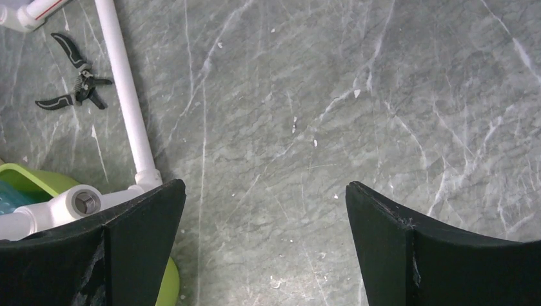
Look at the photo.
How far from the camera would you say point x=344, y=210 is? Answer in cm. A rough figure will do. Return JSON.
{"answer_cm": 32}

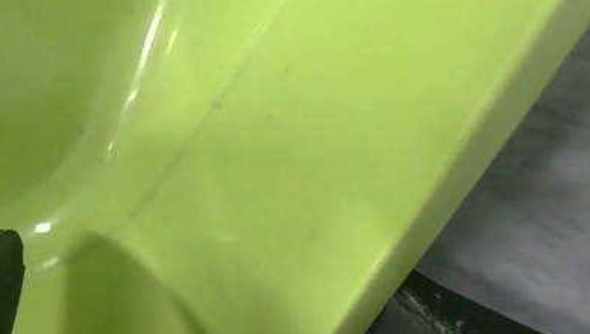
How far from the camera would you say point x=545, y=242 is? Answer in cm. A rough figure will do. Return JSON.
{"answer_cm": 13}

